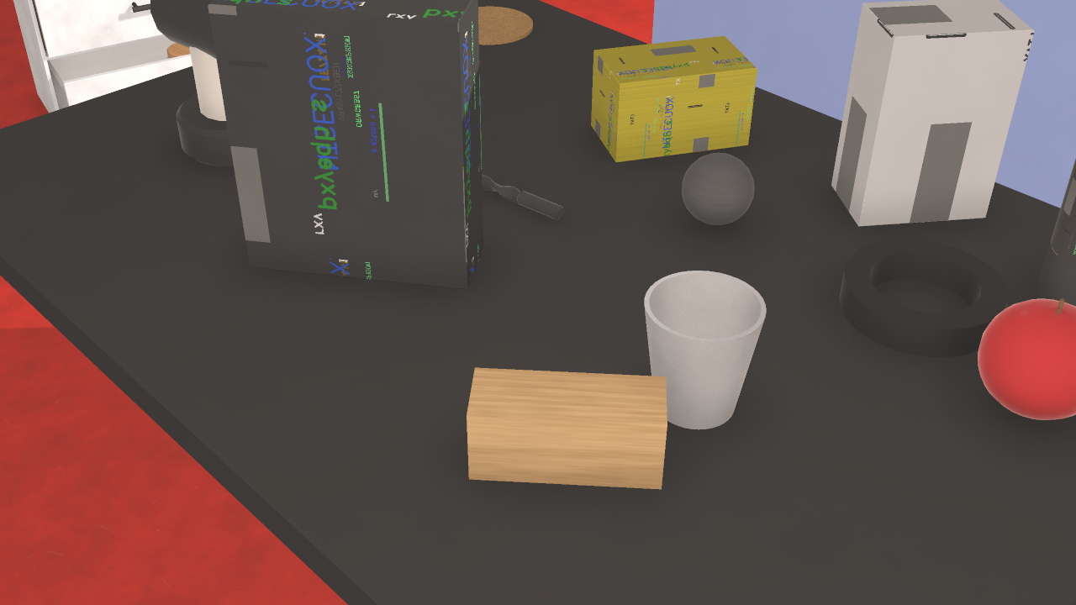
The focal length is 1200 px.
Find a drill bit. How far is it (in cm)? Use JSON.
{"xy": [524, 198], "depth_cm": 96.8}
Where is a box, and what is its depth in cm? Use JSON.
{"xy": [928, 109], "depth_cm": 89.9}
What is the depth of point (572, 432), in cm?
69.2
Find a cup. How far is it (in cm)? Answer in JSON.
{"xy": [702, 361], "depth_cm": 71.4}
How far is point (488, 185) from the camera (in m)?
0.990
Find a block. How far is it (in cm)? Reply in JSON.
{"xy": [567, 428], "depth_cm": 69.0}
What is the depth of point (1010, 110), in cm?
90.9
